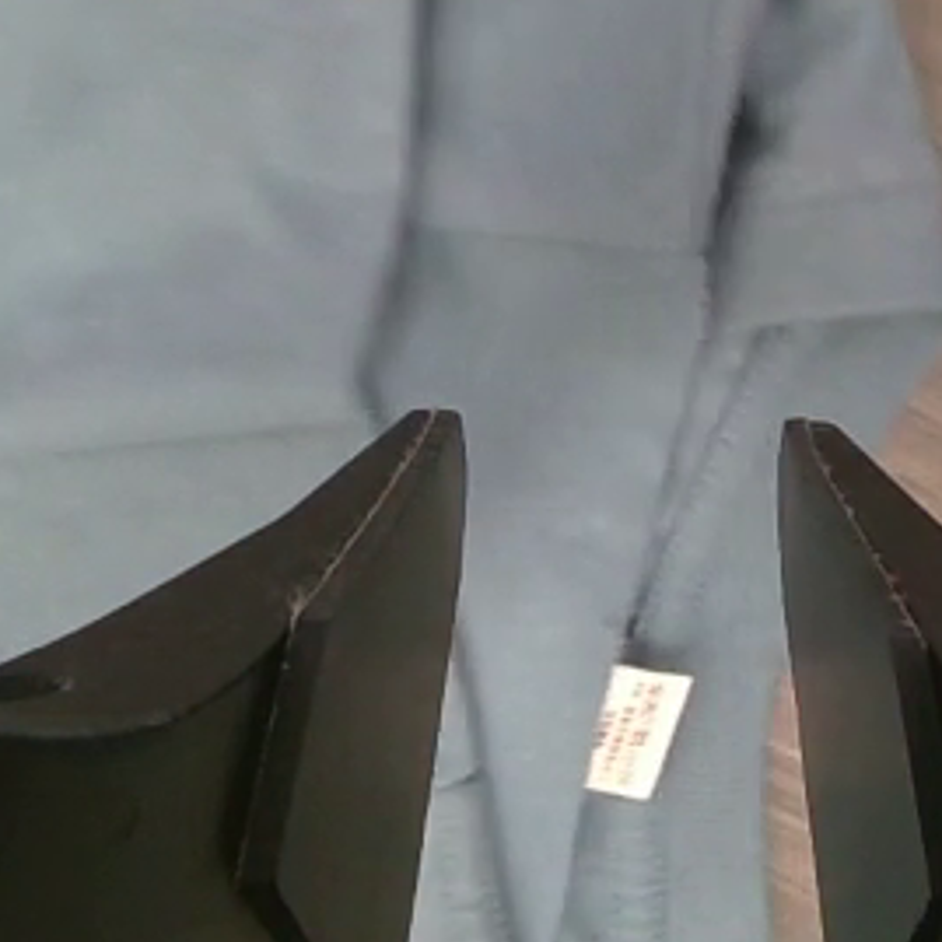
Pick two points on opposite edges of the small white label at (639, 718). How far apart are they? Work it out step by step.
Physical size ≈ 2.4 cm
Endpoints: (618, 796), (653, 671)
Apparent size = sqrt((653 - 618)^2 + (796 - 671)^2) = 130 px
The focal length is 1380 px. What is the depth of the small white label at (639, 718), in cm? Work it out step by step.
Depth = focal length * physical size / apparent size = 1380 * 2.4 / 130 = 25.5 cm
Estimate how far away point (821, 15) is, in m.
0.229
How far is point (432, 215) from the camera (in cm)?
23.3
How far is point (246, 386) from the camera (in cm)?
23.4
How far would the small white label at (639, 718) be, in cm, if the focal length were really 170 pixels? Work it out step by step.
Depth = focal length * physical size / apparent size = 170 * 2.4 / 130 = 3.1 cm
